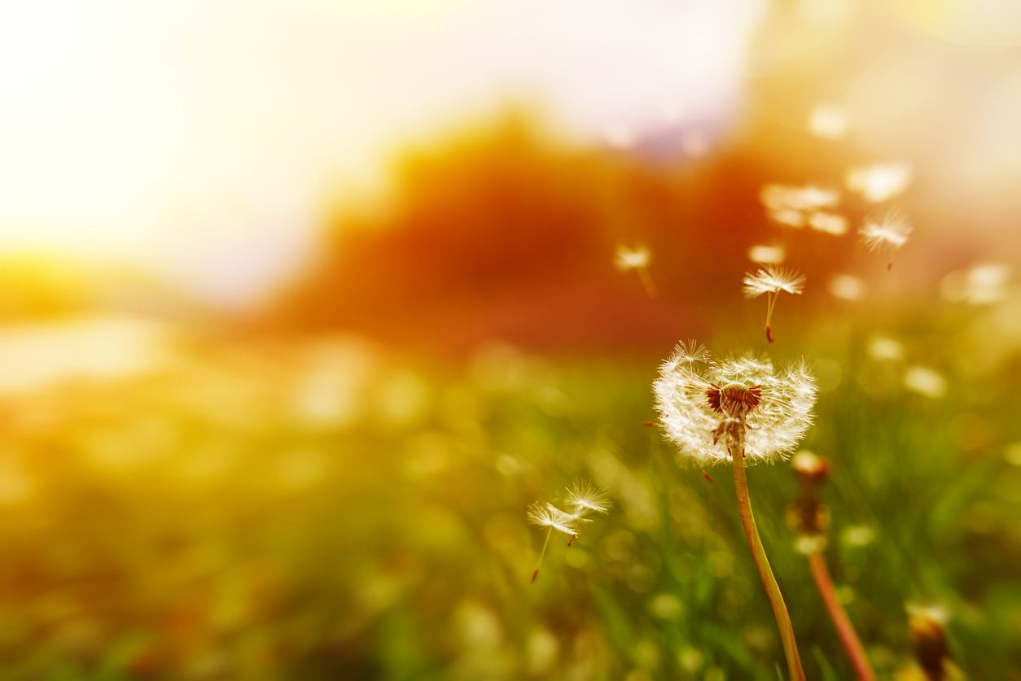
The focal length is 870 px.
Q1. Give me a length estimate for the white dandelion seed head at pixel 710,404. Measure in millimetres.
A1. 41 millimetres

